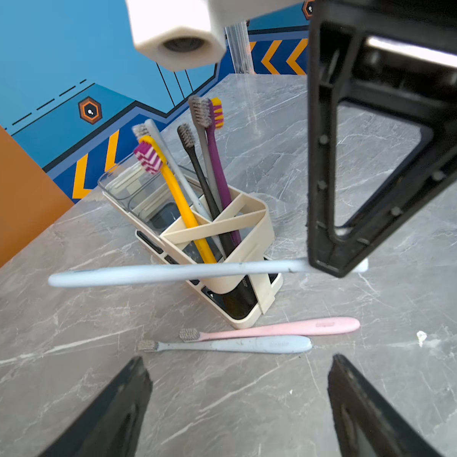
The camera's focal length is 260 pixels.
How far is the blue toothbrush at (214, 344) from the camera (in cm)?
28.4
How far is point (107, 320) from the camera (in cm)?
32.6
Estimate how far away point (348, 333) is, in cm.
25.0
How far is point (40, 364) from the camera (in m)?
0.309
